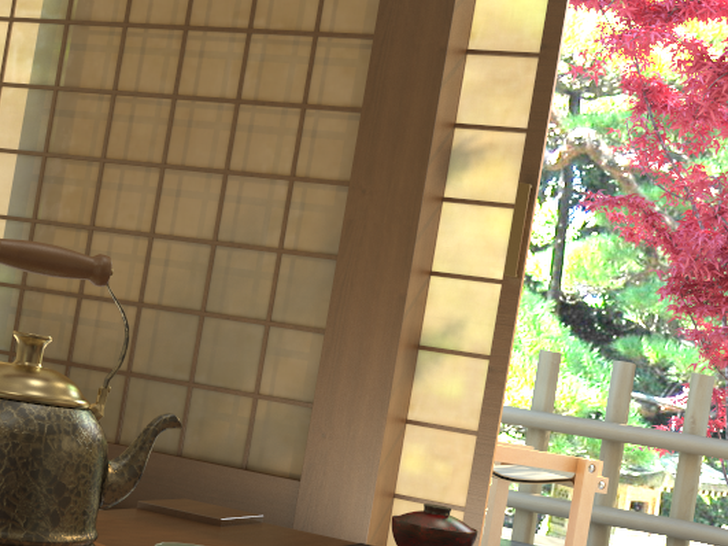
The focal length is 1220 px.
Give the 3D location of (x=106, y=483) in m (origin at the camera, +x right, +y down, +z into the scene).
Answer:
(-0.25, 0.20, 1.15)

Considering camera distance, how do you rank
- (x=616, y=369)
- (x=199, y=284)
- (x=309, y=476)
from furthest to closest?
(x=616, y=369), (x=199, y=284), (x=309, y=476)

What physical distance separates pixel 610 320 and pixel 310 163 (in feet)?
20.0

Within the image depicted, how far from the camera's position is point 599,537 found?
6.25 meters

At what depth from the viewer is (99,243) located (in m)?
4.42

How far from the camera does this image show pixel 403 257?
3.89m

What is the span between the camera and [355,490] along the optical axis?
3.83 meters

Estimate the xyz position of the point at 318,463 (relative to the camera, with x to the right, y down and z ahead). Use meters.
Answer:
(-0.15, 0.61, 3.89)

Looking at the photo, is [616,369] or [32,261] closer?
[32,261]

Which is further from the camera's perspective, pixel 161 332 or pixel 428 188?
pixel 161 332

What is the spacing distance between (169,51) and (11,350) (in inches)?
48.7

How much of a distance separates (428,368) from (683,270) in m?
3.02

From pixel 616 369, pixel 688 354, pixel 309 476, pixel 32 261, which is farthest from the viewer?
pixel 688 354

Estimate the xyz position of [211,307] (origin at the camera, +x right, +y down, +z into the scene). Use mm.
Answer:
(-528, 122, 4219)

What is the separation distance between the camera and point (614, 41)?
20.3ft

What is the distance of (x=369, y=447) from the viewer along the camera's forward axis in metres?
3.84

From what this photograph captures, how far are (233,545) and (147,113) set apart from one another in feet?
10.5

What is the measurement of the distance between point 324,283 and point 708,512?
251 inches

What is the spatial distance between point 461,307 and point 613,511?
2.59 metres

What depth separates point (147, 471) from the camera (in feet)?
13.7

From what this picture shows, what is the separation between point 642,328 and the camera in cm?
977

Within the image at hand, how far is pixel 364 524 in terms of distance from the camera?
3.81m

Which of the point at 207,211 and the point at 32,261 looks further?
the point at 207,211
